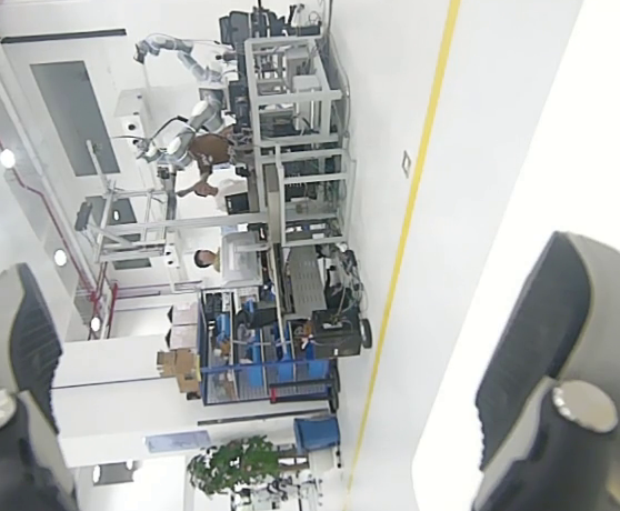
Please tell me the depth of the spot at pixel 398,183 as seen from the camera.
3.086 metres
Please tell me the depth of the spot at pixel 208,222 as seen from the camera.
4.989 metres
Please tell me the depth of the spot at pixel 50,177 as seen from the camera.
6.882 metres
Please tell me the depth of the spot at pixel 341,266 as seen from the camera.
4.714 metres
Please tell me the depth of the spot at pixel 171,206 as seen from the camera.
5.112 metres
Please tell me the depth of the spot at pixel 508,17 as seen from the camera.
1.702 metres
